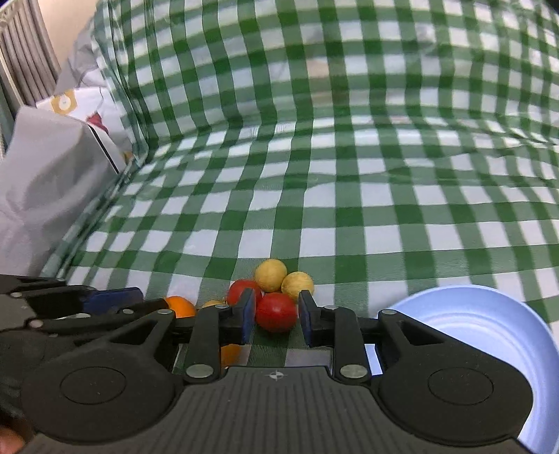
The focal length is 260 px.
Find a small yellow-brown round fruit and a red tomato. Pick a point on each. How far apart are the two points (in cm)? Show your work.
Small yellow-brown round fruit: pixel (270, 273), depth ≈ 22.0 cm
Red tomato: pixel (276, 311), depth ≈ 19.0 cm
Difference in the image plane ≈ 2.5 cm
Depth difference = 22.0 - 19.0 = 3.0 cm
Straight-line distance = √(difference in the image plane² + depth difference²) = √(2.5² + 3.0²) = 3.9 cm
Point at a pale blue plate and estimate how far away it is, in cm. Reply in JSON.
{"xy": [482, 317], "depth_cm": 14.9}
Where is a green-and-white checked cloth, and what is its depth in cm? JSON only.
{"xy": [375, 145], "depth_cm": 32.5}
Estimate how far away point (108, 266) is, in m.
0.276
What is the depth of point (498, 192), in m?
0.228
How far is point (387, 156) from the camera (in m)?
0.307
